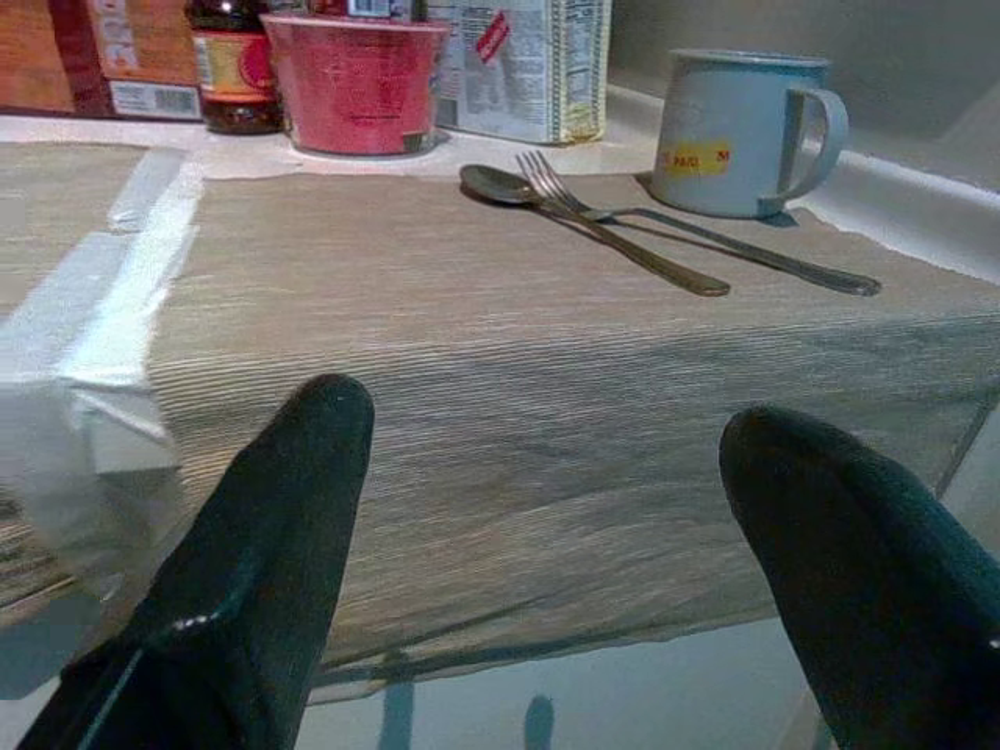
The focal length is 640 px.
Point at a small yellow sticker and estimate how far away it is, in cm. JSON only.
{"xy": [685, 160], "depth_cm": 34.4}
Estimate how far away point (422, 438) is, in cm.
20.9
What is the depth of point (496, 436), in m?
0.218
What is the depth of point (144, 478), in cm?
18.9
